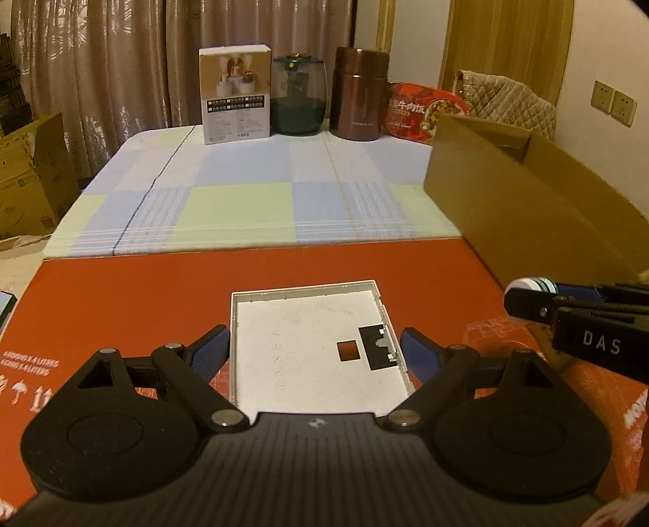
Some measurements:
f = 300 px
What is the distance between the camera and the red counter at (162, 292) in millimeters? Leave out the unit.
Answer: 266
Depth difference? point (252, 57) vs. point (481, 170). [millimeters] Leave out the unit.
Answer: 144
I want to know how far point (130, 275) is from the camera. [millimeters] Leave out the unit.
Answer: 278
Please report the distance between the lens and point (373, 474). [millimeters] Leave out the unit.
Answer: 44
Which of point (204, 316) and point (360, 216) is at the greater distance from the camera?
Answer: point (360, 216)
